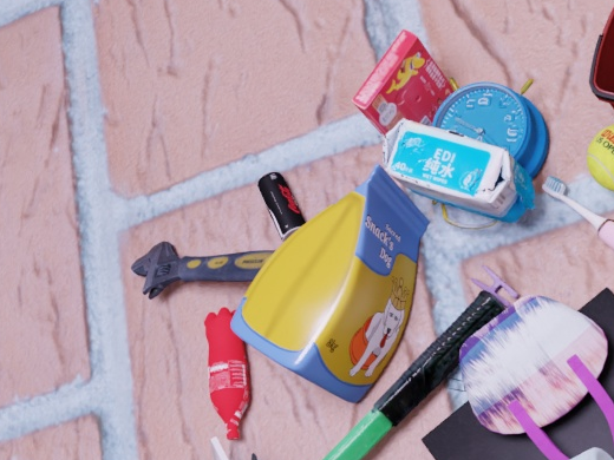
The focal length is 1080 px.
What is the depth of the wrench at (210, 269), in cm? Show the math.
Edges: (136, 274), (270, 251)
Real size parallel to the image plane ≈ 14.5 cm
Size in the image = √((270 − 136)² + (274 − 251)²) = 136 px
Distance = focal length × real size ÷ size in the image = 1080 × 14.5 ÷ 136 = 115.1 cm
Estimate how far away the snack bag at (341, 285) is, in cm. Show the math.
Edges: (377, 167), (332, 394)
Real size parallel to the image plane ≈ 22.7 cm
Size in the image = √((377 − 332)² + (394 − 167)²) = 231 px
Distance = focal length × real size ÷ size in the image = 1080 × 22.7 ÷ 231 = 106.1 cm
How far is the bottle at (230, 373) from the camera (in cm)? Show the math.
Edges: (221, 308), (235, 440)
Real size parallel to the image plane ≈ 14.1 cm
Size in the image = √((235 − 221)² + (440 − 308)²) = 133 px
Distance = focal length × real size ÷ size in the image = 1080 × 14.1 ÷ 133 = 114.5 cm
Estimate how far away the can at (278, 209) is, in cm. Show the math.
Edges: (267, 173), (294, 231)
Real size parallel to the image plane ≈ 7.0 cm
Size in the image = √((294 − 267)² + (231 − 173)²) = 64 px
Distance = focal length × real size ÷ size in the image = 1080 × 7.0 ÷ 64 = 118.1 cm
